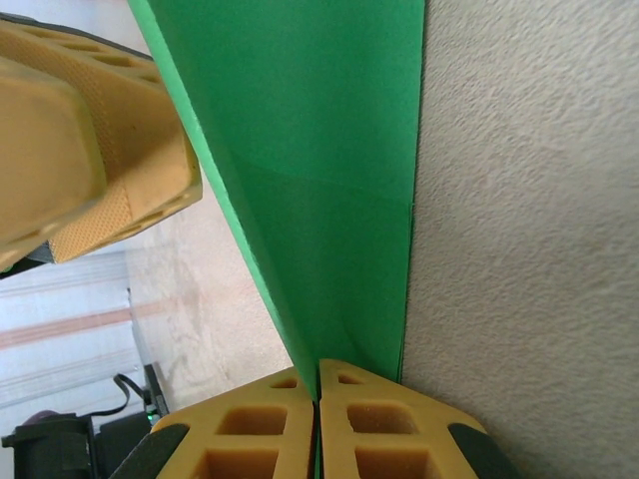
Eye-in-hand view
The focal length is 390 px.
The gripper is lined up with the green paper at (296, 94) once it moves 0.4 cm to the left and 6.4 cm up.
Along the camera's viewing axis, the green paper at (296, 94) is 6.5 cm out.
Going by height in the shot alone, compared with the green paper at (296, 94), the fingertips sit lower.
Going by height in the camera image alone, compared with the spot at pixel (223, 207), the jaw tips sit lower.
